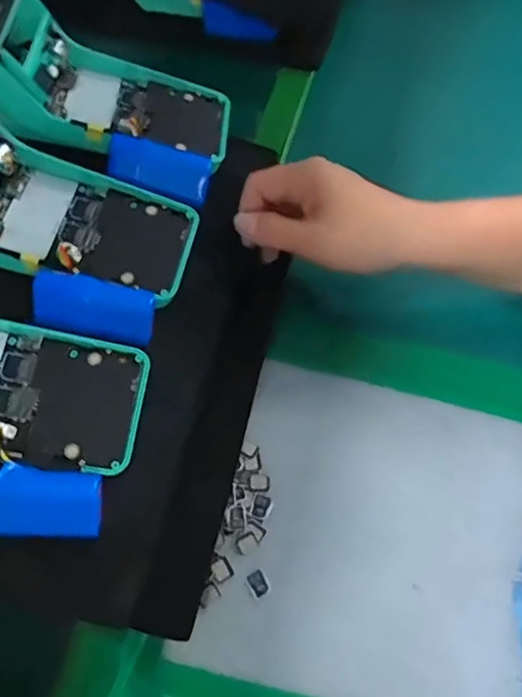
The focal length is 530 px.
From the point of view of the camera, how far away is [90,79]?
15.27 inches

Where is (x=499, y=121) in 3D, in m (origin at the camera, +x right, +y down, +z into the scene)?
(0.394, -0.376, 0.881)

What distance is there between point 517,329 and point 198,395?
0.780 ft

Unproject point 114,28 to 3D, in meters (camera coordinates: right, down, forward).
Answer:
(-0.148, -0.322, 0.536)

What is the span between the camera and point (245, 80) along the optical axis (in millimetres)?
511

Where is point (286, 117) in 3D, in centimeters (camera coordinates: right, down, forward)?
(2.5, -23.0, 53.0)

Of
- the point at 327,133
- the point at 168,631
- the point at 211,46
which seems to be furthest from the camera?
the point at 327,133

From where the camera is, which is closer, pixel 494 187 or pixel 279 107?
pixel 279 107

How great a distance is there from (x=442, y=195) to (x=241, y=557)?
92.0cm

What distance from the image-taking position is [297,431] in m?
0.37

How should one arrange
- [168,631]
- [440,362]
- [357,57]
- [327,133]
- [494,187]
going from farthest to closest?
[494,187] > [327,133] > [357,57] > [440,362] > [168,631]

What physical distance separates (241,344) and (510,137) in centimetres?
78.4

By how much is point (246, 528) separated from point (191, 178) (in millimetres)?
234

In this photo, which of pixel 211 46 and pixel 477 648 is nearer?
pixel 477 648

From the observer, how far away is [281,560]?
0.33m

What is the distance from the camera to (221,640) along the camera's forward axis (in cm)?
31.8

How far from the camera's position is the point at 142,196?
349 millimetres

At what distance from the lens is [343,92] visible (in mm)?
836

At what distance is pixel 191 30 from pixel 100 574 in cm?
46.7

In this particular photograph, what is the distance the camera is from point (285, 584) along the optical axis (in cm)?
32.8

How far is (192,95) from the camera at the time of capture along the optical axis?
40.1 centimetres

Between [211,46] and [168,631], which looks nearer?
[168,631]

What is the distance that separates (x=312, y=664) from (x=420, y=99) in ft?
2.63
